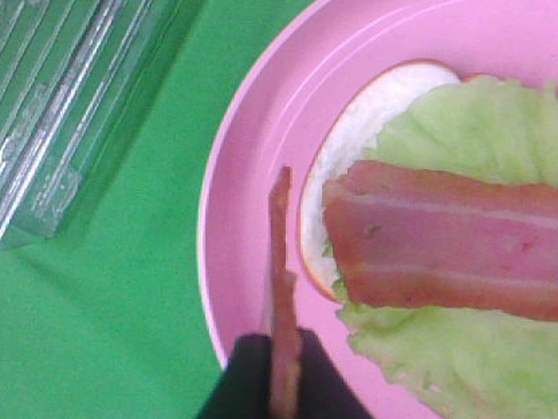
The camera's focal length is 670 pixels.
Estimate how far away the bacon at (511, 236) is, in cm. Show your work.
Physical size ~ 4.1 cm
Edges: (503, 310), (517, 185)
Size in pixels = sqrt((517 - 503)**2 + (310 - 185)**2) = 126 px
Distance from the camera = focal length * physical size / size in pixels = 670 * 4.1 / 126 = 21.8 cm
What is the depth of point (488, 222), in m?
0.219
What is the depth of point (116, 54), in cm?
28.9
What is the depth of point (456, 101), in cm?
22.9
